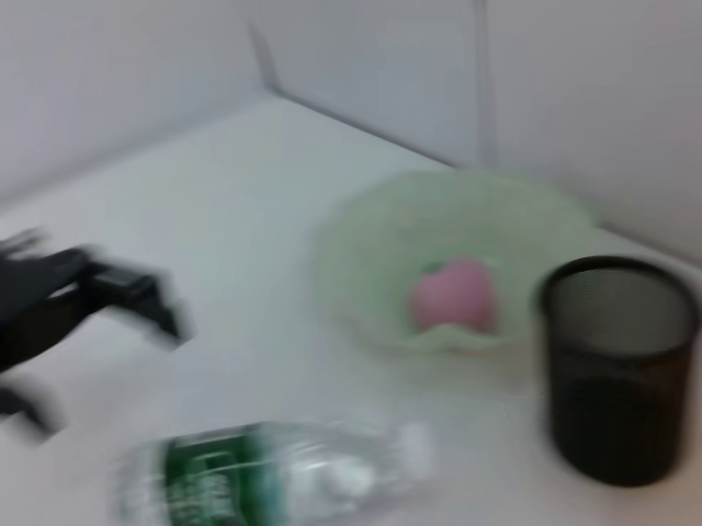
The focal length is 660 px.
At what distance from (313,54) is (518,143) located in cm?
29.7

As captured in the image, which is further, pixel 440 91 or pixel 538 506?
pixel 440 91

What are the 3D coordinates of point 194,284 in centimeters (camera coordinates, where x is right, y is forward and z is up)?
(-14.2, 58.0, -1.7)

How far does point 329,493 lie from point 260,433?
58 millimetres

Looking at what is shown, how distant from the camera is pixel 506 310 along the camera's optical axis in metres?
0.485

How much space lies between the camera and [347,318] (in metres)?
0.515

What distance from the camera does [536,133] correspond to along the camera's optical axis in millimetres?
563

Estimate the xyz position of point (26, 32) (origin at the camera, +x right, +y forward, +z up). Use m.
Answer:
(-0.365, 0.738, 0.256)

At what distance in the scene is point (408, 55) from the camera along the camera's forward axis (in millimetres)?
639

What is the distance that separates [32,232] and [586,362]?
0.579 m

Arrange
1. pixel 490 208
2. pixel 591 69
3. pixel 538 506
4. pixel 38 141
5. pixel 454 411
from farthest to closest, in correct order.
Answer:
pixel 38 141 > pixel 490 208 > pixel 591 69 > pixel 454 411 > pixel 538 506

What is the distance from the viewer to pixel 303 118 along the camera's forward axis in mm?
805

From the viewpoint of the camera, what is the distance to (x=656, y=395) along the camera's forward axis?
0.333 m

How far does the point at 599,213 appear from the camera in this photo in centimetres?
55.5

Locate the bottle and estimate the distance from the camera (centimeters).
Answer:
(274, 477), 36.6 centimeters

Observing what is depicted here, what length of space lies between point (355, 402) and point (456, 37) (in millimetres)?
329

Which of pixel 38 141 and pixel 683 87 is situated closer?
pixel 683 87

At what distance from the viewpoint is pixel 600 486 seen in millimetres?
373
